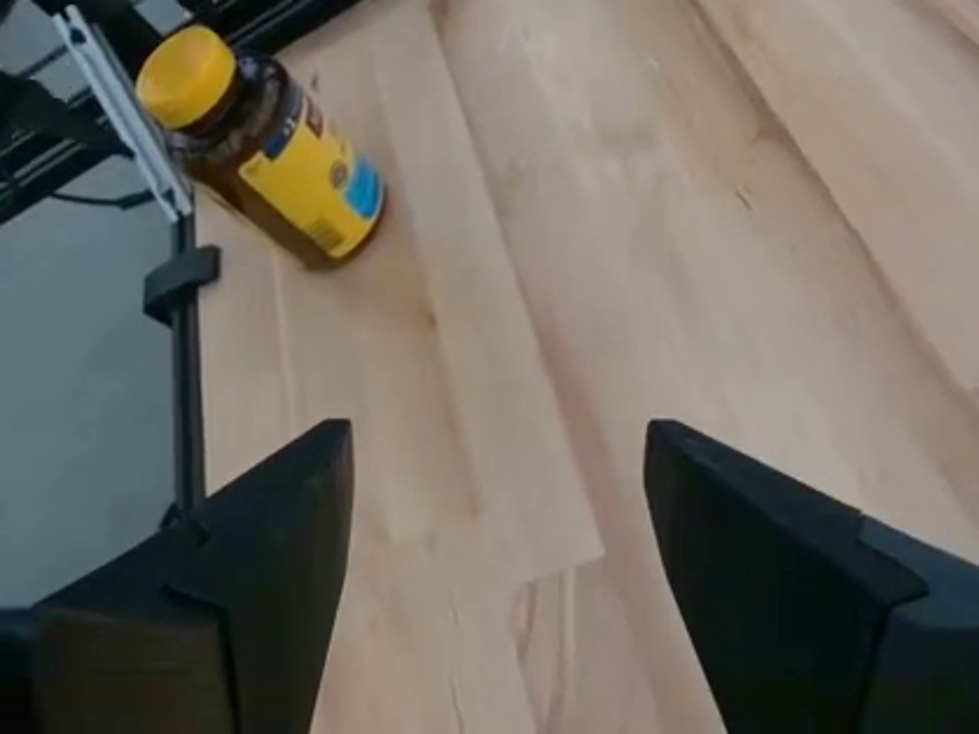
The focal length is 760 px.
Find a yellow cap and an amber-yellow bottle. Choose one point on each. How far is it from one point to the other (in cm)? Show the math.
Yellow cap: at (185, 78), depth ~ 33.7 cm
Amber-yellow bottle: at (258, 148), depth ~ 35.4 cm
Gap across the image ~ 3.9 cm
Depth gap = 35.4 - 33.7 = 1.7 cm
Distance = sqrt(gap across the image**2 + depth gap**2) = sqrt(3.9**2 + 1.7**2) = 4.3 cm
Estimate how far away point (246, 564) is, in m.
0.065
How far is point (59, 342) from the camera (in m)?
1.970
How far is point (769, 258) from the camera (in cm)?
31.9
